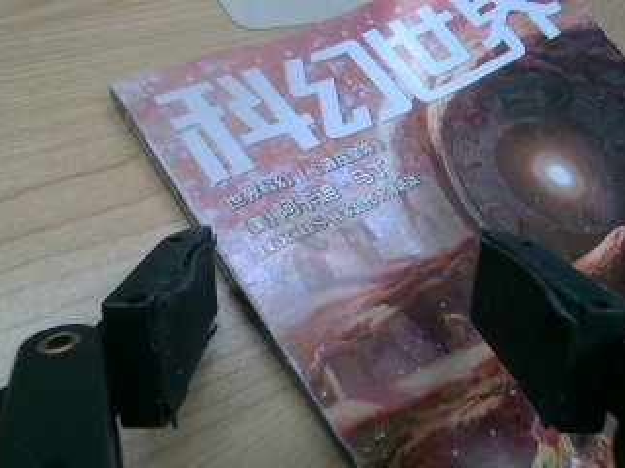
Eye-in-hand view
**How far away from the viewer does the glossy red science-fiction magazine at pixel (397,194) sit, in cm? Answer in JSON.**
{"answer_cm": 13.4}

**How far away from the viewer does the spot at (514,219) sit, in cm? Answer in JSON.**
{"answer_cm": 12.8}

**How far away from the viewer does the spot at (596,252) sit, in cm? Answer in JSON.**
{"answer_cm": 13.0}

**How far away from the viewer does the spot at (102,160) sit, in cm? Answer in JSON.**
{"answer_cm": 12.6}

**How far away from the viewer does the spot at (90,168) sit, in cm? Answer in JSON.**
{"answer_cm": 12.3}

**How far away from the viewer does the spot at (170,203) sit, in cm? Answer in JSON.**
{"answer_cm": 12.2}

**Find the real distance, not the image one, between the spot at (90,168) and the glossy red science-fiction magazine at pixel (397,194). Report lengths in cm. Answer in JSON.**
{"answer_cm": 9.3}

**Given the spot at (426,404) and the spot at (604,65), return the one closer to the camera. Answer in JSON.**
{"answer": "spot at (426,404)"}

